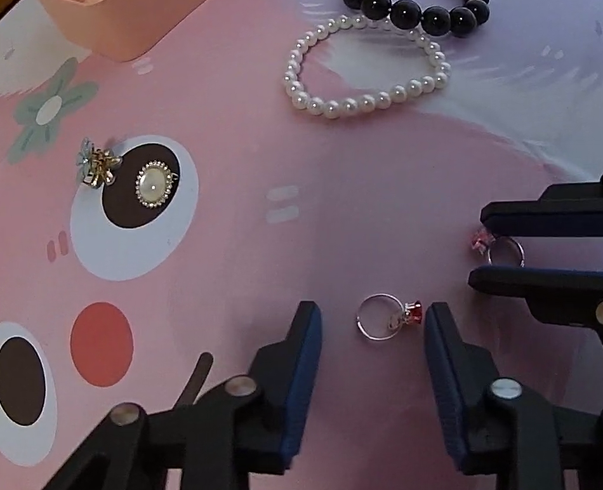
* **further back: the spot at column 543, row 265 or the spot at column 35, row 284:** the spot at column 35, row 284
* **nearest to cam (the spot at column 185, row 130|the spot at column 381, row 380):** the spot at column 381, row 380
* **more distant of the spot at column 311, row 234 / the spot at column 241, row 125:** the spot at column 241, row 125
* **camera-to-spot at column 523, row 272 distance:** 105 mm
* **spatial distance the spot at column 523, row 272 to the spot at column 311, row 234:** 75 mm
